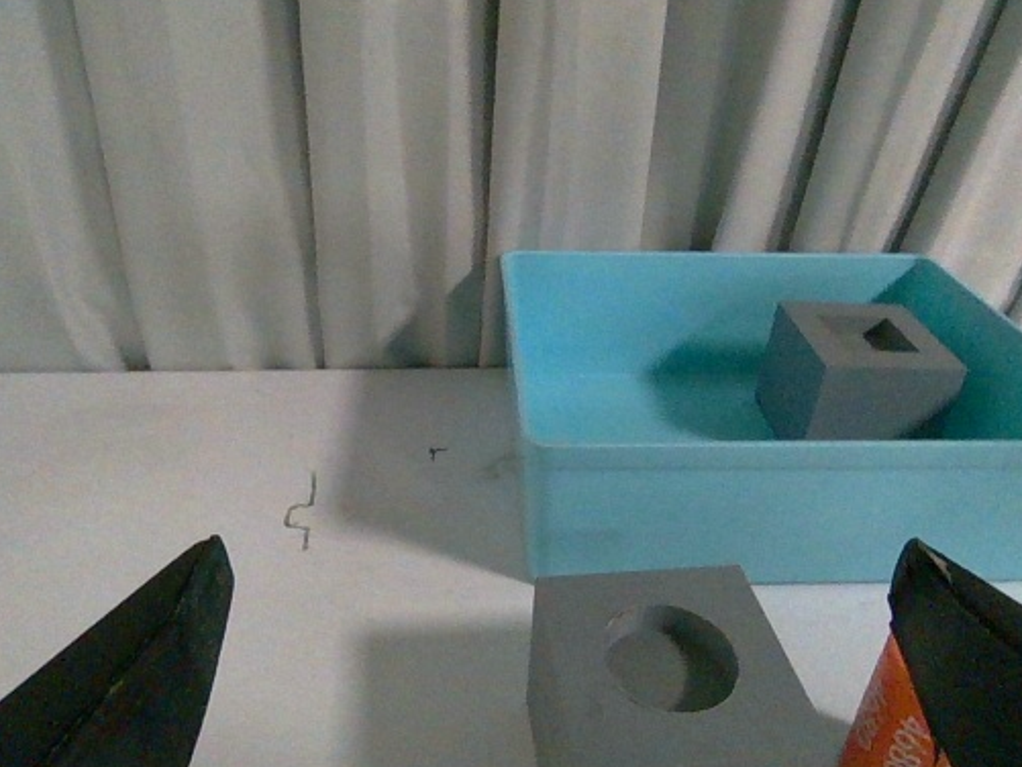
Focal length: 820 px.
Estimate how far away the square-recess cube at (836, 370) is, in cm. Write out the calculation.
Physical size ≈ 12.8 cm
Opposite edges: (762, 368), (964, 375)
Size in the image = √((964 - 762)² + (375 - 368)²) = 202 px
Distance from the camera = focal length · physical size / size in the image = 820 · 12.8 / 202 = 52.0 cm
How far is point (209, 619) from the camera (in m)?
0.09
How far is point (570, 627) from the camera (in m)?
0.32
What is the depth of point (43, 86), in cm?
50.3
